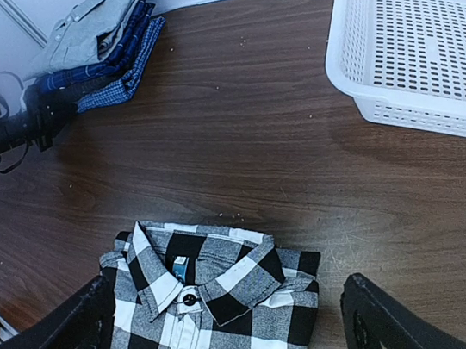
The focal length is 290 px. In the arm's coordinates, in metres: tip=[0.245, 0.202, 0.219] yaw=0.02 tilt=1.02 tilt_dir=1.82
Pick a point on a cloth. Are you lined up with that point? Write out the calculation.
Cloth: at (247, 296)
Going straight down, the gripper lands at: (297, 298)
Error right in the picture ≈ -0.044 m
Error up in the picture ≈ 0.004 m
Picture right, in the arm's axes = (cos(yaw), sin(yaw)) = (cos(0.02), sin(0.02)) = (1.000, 0.020)
Picture up, in the arm's axes = (-sin(yaw), cos(yaw)) = (-0.020, 1.000)
Move = error right × picture right + error up × picture up = -0.044 × (1.000, 0.020) + 0.004 × (-0.020, 1.000) = (-0.044, 0.003) m
Goal = tip + move = (0.245, 0.202) + (-0.044, 0.003) = (0.201, 0.205) m
Distance to move = √((-0.044)² + 0.003²) = 0.044 m
Lined up (within 0.02 m)? 0.044 ≥ 0.02, so no
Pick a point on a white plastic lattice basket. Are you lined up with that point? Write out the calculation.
White plastic lattice basket: at (412, 46)
Going straight down, the gripper lands at: (297, 298)
Error right in the picture ≈ 0.208 m
Error up in the picture ≈ 0.286 m
Picture right, in the arm's axes = (cos(yaw), sin(yaw)) = (cos(0.02), sin(0.02)) = (1.000, 0.020)
Picture up, in the arm's axes = (-sin(yaw), cos(yaw)) = (-0.020, 1.000)
Move = error right × picture right + error up × picture up = 0.208 × (1.000, 0.020) + 0.286 × (-0.020, 1.000) = (0.202, 0.290) m
Goal = tip + move = (0.245, 0.202) + (0.202, 0.290) = (0.447, 0.492) m
Distance to move = √(0.202² + 0.290²) = 0.353 m
Lined up (within 0.02 m)? 0.353 ≥ 0.02, so no
